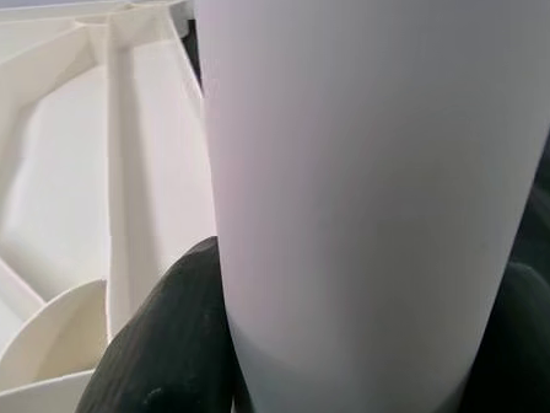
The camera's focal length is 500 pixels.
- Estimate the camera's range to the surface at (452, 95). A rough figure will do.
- 5 cm
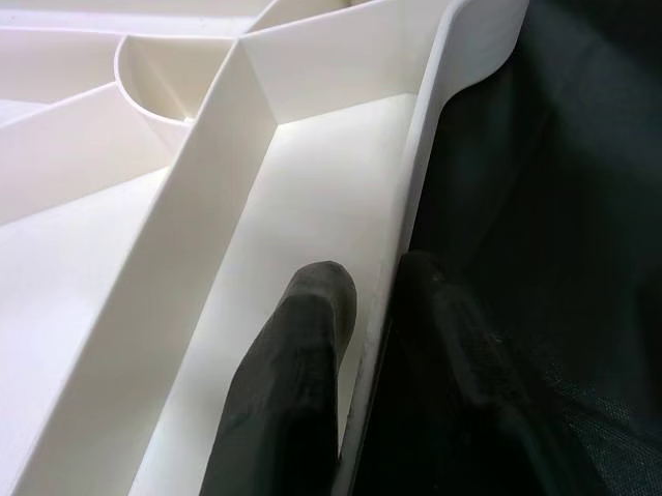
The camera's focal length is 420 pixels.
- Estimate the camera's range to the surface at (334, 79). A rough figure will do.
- 15 cm
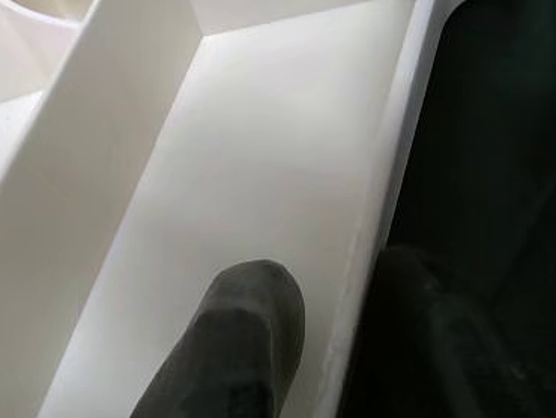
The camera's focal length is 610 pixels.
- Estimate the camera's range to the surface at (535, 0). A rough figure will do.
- 14 cm
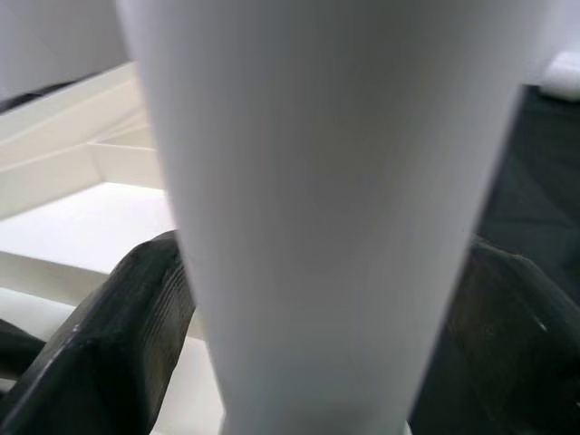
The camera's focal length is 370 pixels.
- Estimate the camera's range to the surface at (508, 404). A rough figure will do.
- 7 cm
